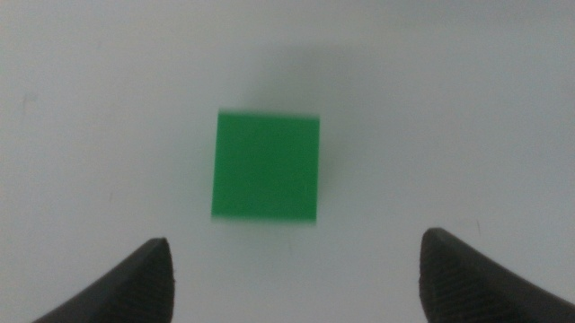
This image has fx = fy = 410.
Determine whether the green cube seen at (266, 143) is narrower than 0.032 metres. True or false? false
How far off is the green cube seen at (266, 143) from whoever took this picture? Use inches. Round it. roughly 8 inches
